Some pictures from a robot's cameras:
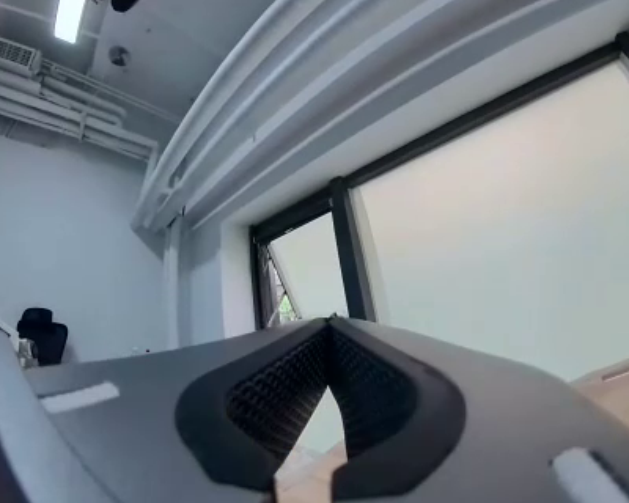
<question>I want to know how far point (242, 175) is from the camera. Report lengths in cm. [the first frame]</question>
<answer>Point (242, 175) sits about 155 cm away.</answer>
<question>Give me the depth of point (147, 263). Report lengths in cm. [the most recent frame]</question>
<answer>Roughly 219 cm from the viewpoint.</answer>
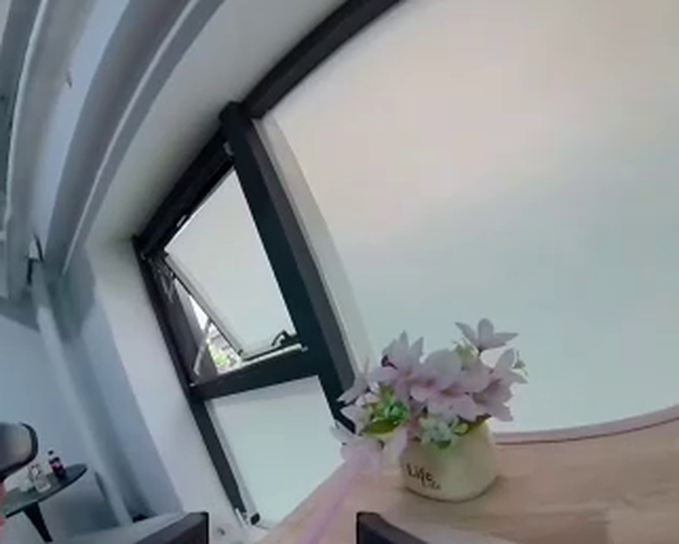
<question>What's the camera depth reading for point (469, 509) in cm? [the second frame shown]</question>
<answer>It's roughly 28 cm from the lens.</answer>
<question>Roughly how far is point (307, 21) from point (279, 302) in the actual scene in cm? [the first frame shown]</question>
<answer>Straight line: 179 cm.</answer>
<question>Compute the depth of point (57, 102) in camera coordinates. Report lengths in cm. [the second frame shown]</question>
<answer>Estimated at 78 cm.</answer>
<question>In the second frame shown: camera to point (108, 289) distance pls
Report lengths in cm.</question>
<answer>Maybe 129 cm.</answer>
